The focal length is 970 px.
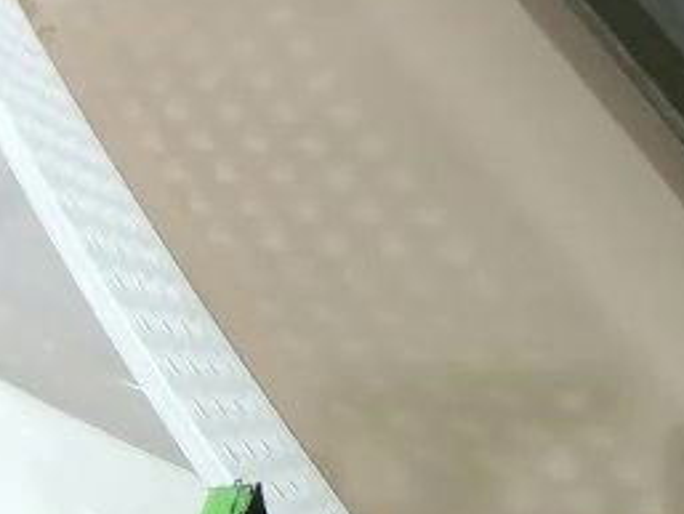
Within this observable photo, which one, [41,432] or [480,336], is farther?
[480,336]

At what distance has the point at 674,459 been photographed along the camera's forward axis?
0.233 metres

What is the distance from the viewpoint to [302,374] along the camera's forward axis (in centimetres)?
26.3

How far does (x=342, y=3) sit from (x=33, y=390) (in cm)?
14.8

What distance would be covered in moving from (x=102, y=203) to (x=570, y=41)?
5.12 inches

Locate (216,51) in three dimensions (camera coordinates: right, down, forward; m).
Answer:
(-0.037, -0.059, 0.277)

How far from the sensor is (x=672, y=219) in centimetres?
23.7

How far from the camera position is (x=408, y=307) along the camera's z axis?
0.838 ft

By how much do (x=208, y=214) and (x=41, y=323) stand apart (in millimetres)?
65

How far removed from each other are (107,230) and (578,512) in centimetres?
13.9

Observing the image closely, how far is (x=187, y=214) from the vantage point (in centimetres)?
27.6

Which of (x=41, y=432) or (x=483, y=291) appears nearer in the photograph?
(x=41, y=432)

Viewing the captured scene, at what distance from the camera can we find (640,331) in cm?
23.8

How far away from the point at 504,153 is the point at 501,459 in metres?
0.081

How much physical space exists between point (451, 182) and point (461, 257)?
2.0cm

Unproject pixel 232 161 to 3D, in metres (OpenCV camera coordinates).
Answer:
(-0.031, -0.027, 0.273)

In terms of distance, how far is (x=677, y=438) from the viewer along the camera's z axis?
0.766 ft

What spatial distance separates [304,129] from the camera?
26.7 centimetres

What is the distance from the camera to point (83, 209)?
22.5cm

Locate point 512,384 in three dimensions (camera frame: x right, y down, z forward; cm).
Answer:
(4.4, 3.3, 24.6)
